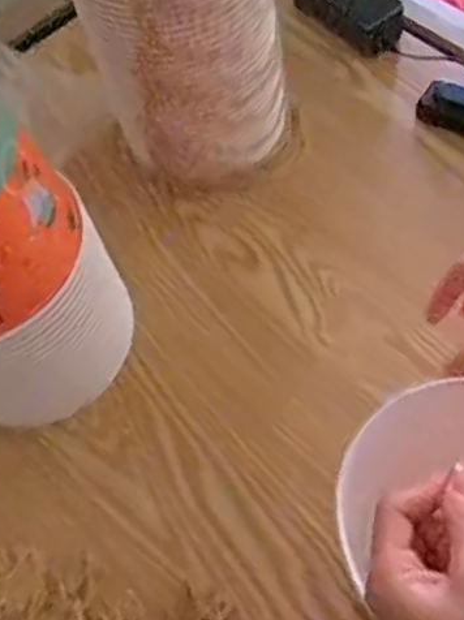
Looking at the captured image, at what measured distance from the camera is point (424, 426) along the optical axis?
0.635 meters

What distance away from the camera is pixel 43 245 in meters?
0.545

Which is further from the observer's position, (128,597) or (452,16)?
(452,16)

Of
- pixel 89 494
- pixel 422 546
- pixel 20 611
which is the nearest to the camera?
pixel 422 546

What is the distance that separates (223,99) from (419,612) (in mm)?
444

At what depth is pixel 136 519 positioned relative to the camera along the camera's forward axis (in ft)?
2.123

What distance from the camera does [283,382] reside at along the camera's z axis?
682mm

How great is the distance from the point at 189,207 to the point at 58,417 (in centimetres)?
22.4

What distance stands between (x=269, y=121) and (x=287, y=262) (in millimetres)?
141

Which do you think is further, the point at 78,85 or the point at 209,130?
the point at 78,85

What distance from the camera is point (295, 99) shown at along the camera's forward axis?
80.6 centimetres

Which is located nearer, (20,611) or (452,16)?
(20,611)

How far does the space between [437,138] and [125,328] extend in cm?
35.3

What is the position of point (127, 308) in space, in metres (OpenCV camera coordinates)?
(-0.091, -0.004, 0.718)

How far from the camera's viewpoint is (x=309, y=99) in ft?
2.645

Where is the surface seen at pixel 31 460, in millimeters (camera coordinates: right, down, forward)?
(-158, 116, 673)

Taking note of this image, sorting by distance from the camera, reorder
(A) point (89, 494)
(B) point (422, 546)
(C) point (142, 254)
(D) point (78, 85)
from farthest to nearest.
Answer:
(D) point (78, 85), (C) point (142, 254), (A) point (89, 494), (B) point (422, 546)

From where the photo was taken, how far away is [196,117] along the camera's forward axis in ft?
2.219

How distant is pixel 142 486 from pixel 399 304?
261mm

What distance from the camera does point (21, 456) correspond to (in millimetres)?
675

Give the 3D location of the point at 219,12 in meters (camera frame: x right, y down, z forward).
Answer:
(-0.010, -0.228, 0.596)

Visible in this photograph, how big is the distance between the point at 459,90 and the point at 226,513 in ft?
1.468

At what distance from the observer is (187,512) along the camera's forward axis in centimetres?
64.8
